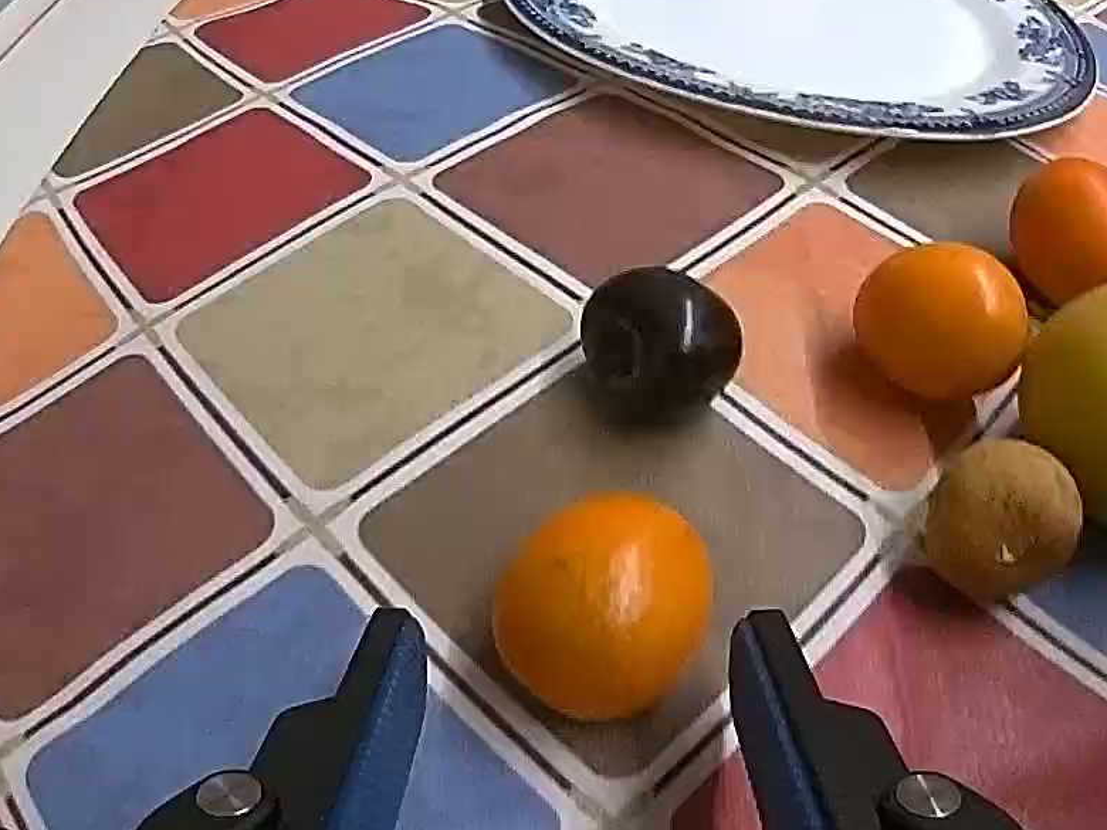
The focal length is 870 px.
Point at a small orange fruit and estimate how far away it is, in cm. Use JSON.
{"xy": [605, 596], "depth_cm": 11.8}
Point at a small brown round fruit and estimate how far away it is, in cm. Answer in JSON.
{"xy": [1008, 507], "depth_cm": 12.9}
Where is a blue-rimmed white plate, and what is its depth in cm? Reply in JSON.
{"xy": [811, 13], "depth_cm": 28.3}
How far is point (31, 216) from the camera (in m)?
0.22
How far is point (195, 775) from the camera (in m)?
0.12
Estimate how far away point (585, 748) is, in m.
0.13
